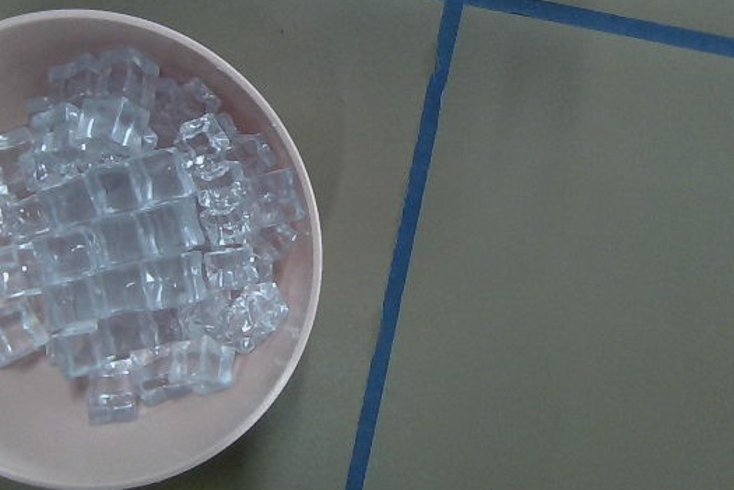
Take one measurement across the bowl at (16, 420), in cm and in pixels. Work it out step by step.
Actual size ~ 20.2 cm
Edge pixels: (110, 13), (110, 489)
Apparent size = 489 - 13 = 476 px
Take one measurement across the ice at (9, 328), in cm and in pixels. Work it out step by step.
Actual size ~ 2.5 cm
Edge pixels: (0, 311), (24, 355)
Apparent size = sqrt((24 - 0)**2 + (355 - 311)**2) = 50 px
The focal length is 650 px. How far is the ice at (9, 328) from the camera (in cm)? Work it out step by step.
Depth = focal length * actual size / apparent size = 650 * 2.5 / 50 = 32.5 cm
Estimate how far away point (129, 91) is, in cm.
30.2
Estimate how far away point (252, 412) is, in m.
0.27
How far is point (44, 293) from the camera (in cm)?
31.4
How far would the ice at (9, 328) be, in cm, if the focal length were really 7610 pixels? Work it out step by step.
Depth = focal length * actual size / apparent size = 7610 * 2.5 / 50 = 380.5 cm
